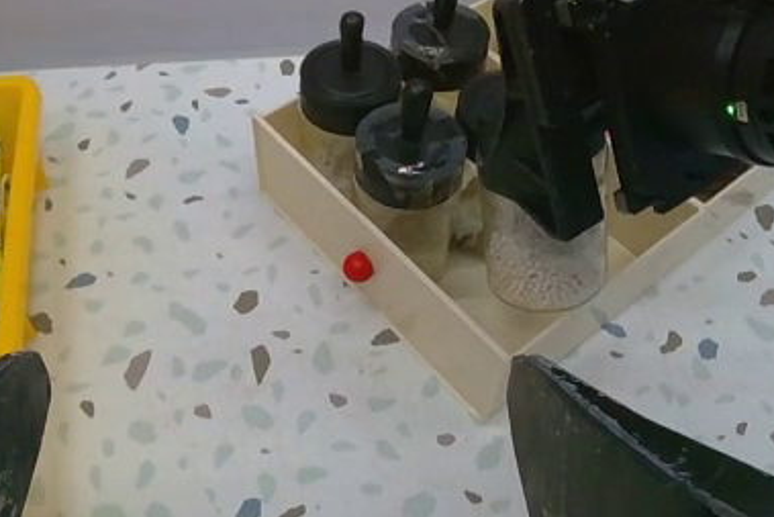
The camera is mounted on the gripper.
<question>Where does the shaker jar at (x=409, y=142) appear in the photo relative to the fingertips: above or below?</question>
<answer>above</answer>
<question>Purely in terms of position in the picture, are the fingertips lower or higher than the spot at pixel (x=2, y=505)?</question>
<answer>higher</answer>
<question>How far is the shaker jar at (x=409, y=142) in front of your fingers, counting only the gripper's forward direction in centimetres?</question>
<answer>25.1</answer>
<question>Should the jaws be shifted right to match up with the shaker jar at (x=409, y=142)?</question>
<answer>yes</answer>
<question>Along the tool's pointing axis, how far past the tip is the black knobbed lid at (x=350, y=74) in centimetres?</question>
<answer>30.8</answer>
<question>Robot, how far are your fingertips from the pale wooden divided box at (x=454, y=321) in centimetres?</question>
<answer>28.8</answer>
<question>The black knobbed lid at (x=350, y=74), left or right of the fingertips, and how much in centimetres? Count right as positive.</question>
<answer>2.9</answer>
